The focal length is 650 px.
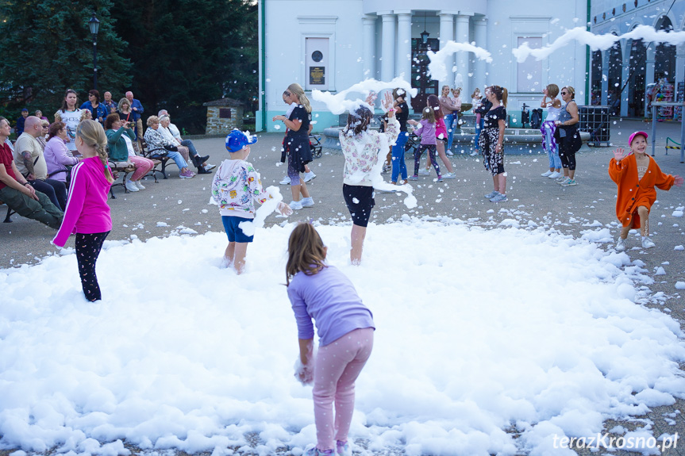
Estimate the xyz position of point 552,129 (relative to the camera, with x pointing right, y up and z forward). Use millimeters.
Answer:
(4393, 2055, 13641)

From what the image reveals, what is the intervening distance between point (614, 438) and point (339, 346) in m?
1.65

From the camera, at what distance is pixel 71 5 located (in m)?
29.6

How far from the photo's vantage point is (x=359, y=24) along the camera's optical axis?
29.7 meters

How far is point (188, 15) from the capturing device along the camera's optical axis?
32.8m

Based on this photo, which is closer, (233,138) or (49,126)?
(233,138)

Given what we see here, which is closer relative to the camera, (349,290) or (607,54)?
(349,290)

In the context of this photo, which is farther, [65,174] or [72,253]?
[65,174]

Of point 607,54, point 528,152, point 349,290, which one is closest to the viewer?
point 349,290

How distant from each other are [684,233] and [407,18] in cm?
2192

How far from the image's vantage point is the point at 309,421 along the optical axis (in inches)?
151

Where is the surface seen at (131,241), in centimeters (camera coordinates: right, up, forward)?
(-276, -18, 855)

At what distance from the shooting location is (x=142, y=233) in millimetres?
9031

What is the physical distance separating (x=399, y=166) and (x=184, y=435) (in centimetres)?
1003

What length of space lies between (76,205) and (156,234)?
3.39 meters

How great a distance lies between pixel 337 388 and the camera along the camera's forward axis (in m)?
3.47

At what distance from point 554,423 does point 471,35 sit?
28366mm

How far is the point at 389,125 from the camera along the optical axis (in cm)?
721

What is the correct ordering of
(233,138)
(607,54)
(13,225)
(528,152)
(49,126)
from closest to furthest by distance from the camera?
1. (233,138)
2. (13,225)
3. (49,126)
4. (528,152)
5. (607,54)

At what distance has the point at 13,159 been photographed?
9930 mm

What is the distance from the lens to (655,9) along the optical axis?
41312mm

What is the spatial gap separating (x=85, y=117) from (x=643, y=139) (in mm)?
10594

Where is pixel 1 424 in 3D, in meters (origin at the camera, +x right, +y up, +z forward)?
(-1.98, -1.14, 3.79)
